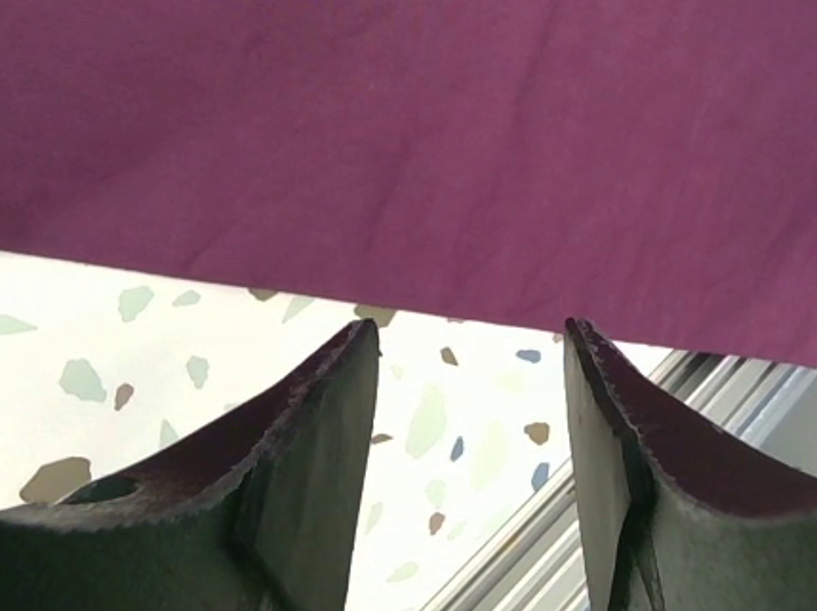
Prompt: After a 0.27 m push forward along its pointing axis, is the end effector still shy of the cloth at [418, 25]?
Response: no

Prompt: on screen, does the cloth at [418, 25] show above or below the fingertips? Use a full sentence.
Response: The cloth at [418, 25] appears above the fingertips in the picture.

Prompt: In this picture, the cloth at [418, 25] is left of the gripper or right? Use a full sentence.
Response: To grasp the cloth at [418, 25], the jaws have to slide left.

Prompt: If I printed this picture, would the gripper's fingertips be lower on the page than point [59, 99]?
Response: Yes.

